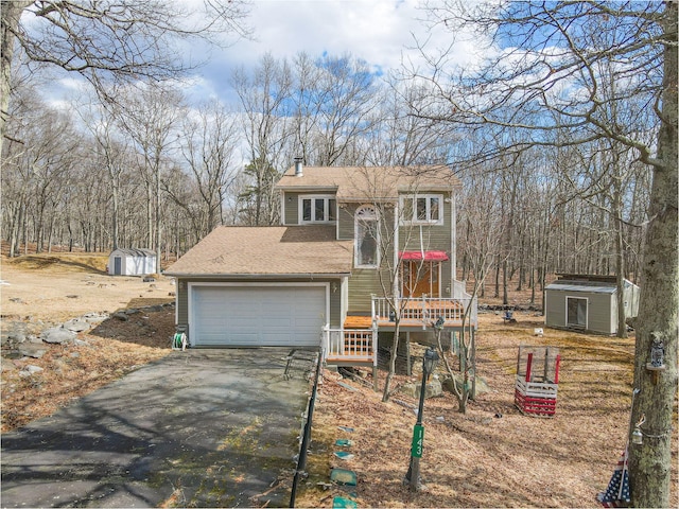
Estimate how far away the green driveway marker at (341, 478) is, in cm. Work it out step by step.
Opposite edges: (330, 474), (357, 479)
Actual size across the line of sight ≈ 33.1 cm
Size in pixels = √((357 − 330)² + (479 − 474)²) = 27 px
Focal length ≈ 410 px
Depth = focal length × actual size ÷ size in pixels = 410 × 33.1 ÷ 27 = 502.6 cm
